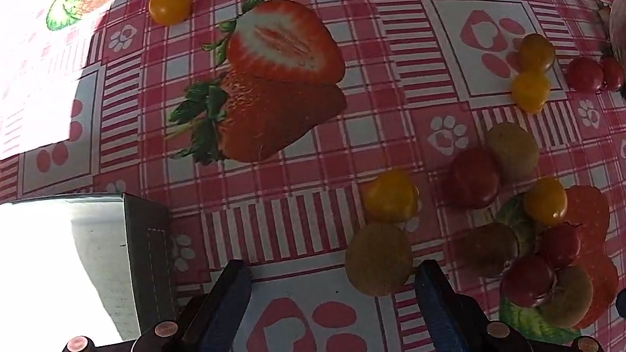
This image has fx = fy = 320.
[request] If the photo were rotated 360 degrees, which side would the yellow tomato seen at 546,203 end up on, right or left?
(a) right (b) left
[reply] a
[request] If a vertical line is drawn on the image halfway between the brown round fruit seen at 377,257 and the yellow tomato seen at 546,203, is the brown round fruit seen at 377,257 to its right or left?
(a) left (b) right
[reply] a
